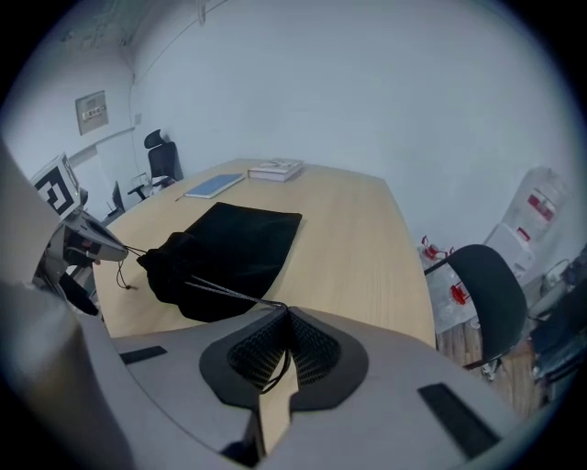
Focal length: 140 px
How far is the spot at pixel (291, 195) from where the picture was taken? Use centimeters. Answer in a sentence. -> The estimated depth of the spot at pixel (291, 195) from the camera is 43.7 centimeters.
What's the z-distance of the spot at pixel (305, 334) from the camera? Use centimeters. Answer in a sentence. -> From where the picture was taken, the spot at pixel (305, 334) is about 7.9 centimeters away.
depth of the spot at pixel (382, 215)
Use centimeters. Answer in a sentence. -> The camera is separated from the spot at pixel (382, 215) by 37.0 centimeters.
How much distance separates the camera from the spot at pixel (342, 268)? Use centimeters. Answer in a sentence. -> The camera is separated from the spot at pixel (342, 268) by 22.8 centimeters.
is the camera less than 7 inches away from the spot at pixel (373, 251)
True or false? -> false
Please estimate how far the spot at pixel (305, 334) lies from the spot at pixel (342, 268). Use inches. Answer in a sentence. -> Taking depth into account, the spot at pixel (305, 334) and the spot at pixel (342, 268) are 6.7 inches apart.
